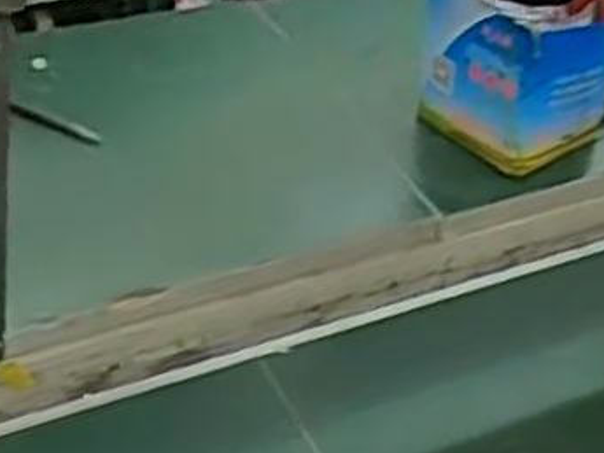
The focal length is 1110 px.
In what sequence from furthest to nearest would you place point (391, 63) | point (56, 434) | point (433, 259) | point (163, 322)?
point (56, 434), point (391, 63), point (433, 259), point (163, 322)

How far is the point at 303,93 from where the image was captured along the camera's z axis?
78.7 centimetres

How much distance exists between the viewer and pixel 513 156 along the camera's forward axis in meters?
0.71

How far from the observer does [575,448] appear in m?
1.01

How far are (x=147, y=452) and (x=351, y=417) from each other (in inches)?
8.01

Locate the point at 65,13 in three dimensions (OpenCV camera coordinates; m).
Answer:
(-0.214, -0.194, 1.073)

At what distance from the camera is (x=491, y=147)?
71.6 centimetres

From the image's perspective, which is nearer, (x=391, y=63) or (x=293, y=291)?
(x=293, y=291)

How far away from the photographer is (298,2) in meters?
0.89

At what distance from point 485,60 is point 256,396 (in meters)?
0.50

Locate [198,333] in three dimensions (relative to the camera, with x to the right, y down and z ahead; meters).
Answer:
(-0.059, 0.061, 0.647)

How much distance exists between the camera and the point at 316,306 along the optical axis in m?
0.68

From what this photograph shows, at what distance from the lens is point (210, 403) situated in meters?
1.08

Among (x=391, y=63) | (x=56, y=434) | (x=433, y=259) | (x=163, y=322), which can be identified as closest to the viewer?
(x=163, y=322)

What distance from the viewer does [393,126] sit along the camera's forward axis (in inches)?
30.43

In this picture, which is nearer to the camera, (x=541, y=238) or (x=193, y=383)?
(x=541, y=238)

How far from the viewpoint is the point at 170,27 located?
33.96 inches

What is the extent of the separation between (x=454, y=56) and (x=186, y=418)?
495 millimetres

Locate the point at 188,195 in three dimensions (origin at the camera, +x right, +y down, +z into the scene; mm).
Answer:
(-78, -21, 793)

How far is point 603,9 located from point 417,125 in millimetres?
146

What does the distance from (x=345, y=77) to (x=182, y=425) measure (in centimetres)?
41.8

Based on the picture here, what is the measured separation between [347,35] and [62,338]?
334 millimetres

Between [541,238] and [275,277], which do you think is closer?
[275,277]
